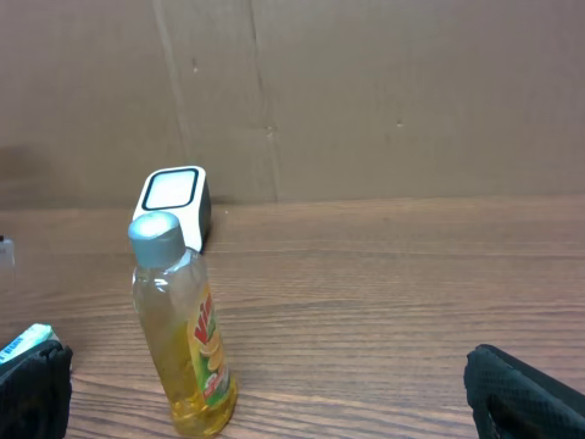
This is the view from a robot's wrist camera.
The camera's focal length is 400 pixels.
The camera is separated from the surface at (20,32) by 61.5 centimetres.
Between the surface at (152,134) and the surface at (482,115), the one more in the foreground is the surface at (482,115).
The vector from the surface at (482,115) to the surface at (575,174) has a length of 15.6 centimetres.
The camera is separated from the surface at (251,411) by 29.8 centimetres.
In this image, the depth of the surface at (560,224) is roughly 49.4 centimetres.
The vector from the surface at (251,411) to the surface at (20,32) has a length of 68.6 centimetres.
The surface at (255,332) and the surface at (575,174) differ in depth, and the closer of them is the surface at (255,332).
